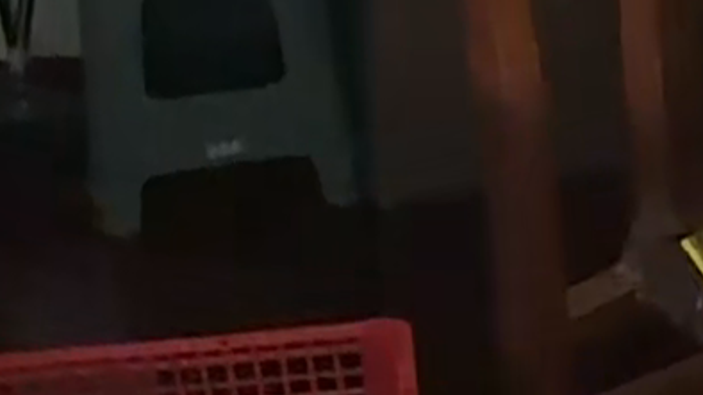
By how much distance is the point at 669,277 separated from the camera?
94.3cm

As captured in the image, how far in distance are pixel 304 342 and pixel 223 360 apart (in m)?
0.056

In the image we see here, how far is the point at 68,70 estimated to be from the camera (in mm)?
2295

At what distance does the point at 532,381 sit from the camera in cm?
163.0

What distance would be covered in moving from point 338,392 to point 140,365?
0.137 meters

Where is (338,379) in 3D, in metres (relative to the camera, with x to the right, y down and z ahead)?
(-0.009, 0.125, 0.910)

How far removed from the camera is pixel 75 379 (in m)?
0.903

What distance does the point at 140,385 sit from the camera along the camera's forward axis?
909 mm

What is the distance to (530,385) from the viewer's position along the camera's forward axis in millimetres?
1633

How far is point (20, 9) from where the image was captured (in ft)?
7.223

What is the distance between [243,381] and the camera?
910 millimetres

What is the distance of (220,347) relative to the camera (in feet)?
2.925

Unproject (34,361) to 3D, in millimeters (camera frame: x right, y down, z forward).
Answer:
(-215, 111, 907)

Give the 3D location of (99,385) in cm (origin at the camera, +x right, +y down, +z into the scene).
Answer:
(-17.1, 12.7, 90.7)
